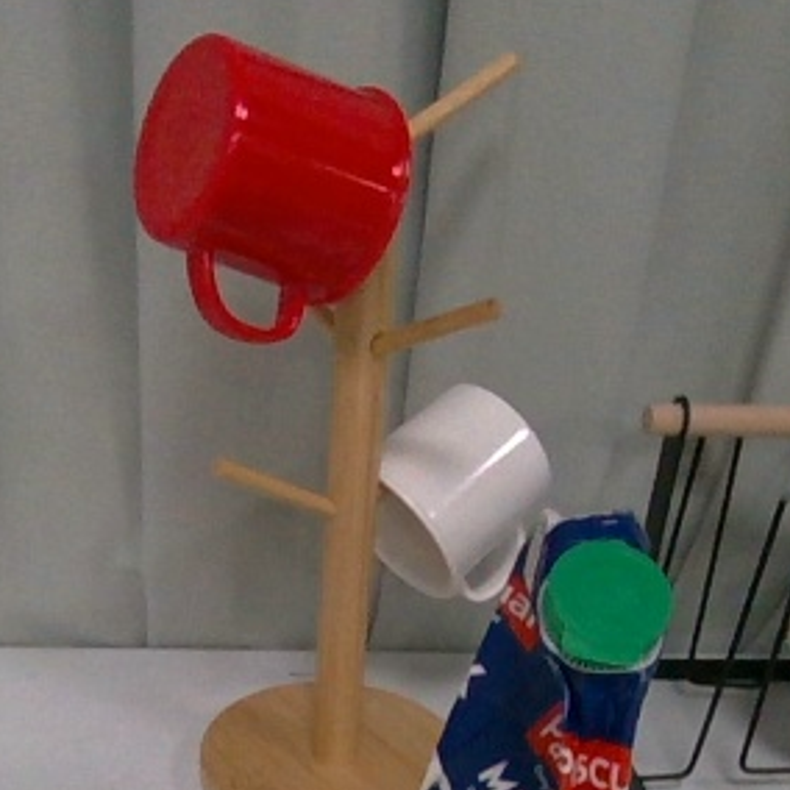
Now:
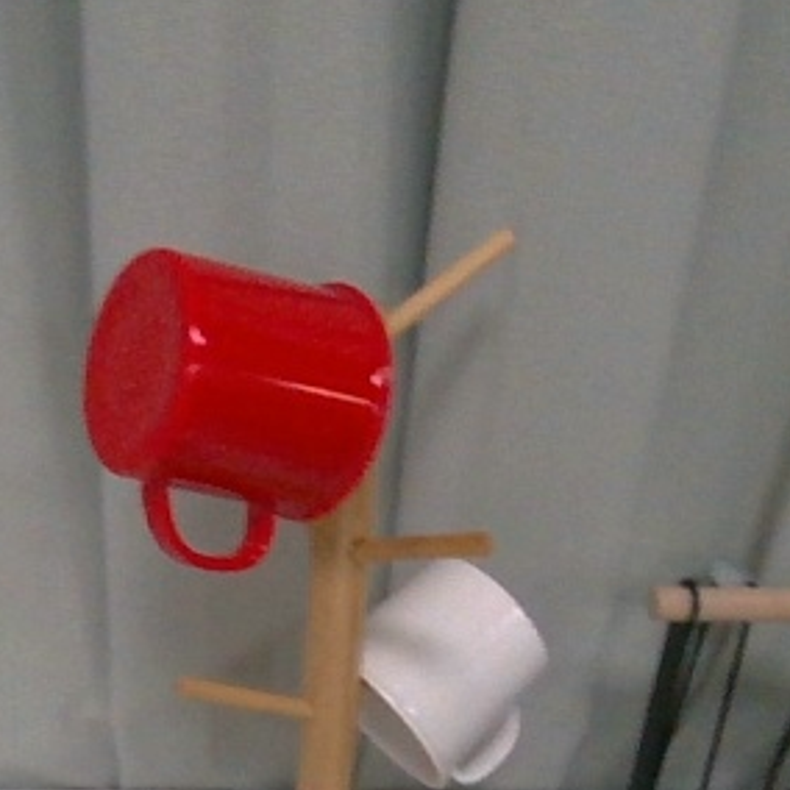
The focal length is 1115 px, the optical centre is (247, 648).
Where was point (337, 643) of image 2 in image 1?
[359, 437]
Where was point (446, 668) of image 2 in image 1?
[461, 476]
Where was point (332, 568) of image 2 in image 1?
[354, 362]
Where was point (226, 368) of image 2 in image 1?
[265, 143]
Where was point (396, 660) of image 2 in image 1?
[414, 469]
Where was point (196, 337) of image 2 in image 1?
[239, 111]
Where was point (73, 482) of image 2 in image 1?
[112, 321]
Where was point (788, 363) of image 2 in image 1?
[771, 206]
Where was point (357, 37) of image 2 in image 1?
out of view
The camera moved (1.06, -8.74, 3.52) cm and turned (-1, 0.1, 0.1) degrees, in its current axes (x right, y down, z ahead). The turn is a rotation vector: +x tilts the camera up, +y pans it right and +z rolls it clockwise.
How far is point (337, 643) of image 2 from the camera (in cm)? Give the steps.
In image 1: (359, 437)
Lens distortion: small
With the camera's turn undone = (359, 437) rotated by (1, -0.1, -0.1) degrees = (357, 417)
Parallax in y = 417 - 643 = -226 px
Pixels from centre = 417 - 648 = -231 px
Depth = (focal length · move down - pixels from centre · move ahead) / parallax = (1115 · (-8.74) - (-231) · 3.52) / (-226) = (-9745.1 - (-813.12)) / (-226) = -8931.98 / (-226) = 39.5 cm
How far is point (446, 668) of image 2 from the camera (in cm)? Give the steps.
In image 1: (461, 476)
Lens distortion: small
With the camera's turn undone = (461, 476) rotated by (1, -0.1, -0.1) degrees = (459, 456)
Parallax in y = 456 - 668 = -212 px
Pixels from centre = 456 - 648 = -192 px
Depth = (focal length · move down - pixels from centre · move ahead) / parallax = (1115 · (-8.74) - (-192) · 3.52) / (-212) = (-9745.1 - (-675.84)) / (-212) = -9069.26 / (-212) = 42.8 cm
